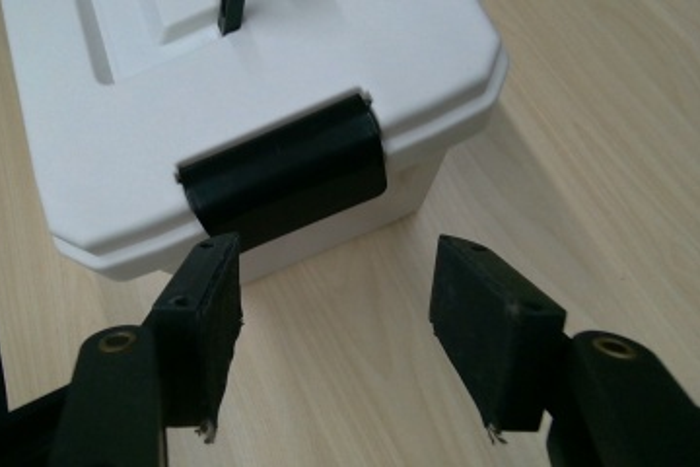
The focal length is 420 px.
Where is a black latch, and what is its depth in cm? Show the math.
Location: (302, 172)
Opposite edges: (197, 216), (379, 139)
Span in the image = sqrt((379 - 197)^2 + (216 - 139)^2) = 198 px
True span ≈ 6.7 cm
Distance from the camera = focal length * true span / span in the image = 420 * 6.7 / 198 = 14.2 cm
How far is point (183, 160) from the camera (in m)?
0.15
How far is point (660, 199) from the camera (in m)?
0.26
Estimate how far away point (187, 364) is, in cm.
7.2
